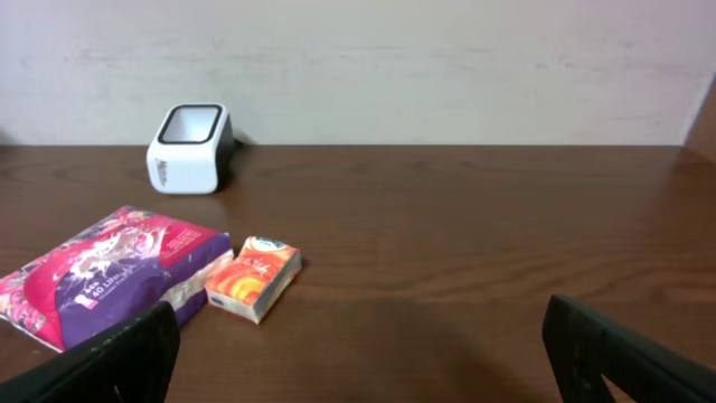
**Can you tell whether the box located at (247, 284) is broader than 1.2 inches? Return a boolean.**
true

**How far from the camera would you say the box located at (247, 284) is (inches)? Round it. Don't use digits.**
twelve inches

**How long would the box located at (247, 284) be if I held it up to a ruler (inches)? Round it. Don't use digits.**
three inches

